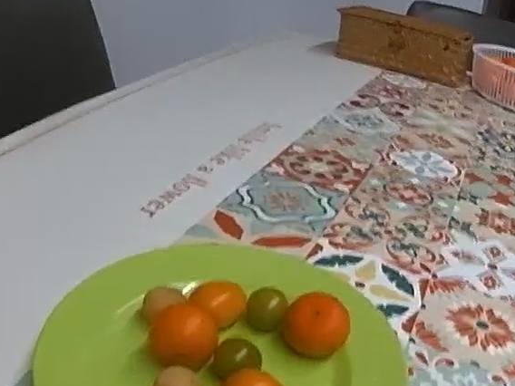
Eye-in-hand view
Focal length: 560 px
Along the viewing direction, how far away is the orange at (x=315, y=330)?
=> 33 cm
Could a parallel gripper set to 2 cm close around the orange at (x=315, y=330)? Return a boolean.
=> false
